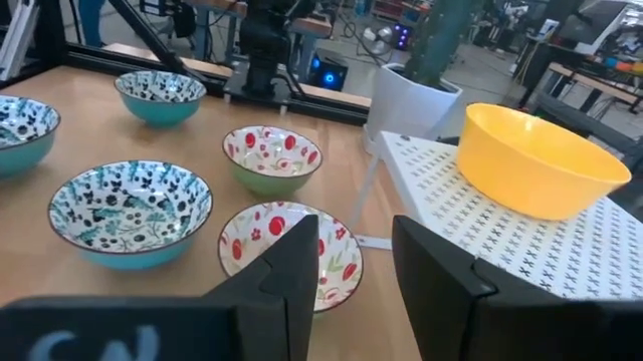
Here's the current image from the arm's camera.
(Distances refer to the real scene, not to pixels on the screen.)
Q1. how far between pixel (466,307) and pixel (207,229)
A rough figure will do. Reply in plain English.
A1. Roughly 335 millimetres.

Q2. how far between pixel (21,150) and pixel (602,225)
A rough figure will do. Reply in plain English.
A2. Roughly 523 millimetres.

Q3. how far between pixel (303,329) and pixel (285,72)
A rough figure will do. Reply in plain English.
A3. Roughly 673 millimetres.

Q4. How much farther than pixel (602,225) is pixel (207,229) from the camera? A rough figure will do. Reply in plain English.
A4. About 104 millimetres further away.

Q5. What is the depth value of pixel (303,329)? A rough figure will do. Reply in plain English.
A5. Its depth is about 87 millimetres.

